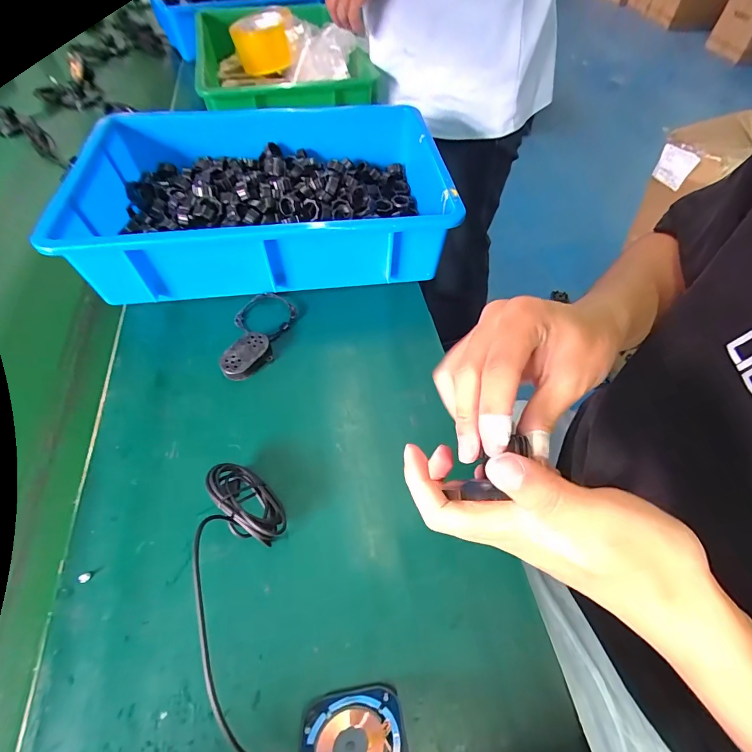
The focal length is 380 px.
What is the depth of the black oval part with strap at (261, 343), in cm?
40.0
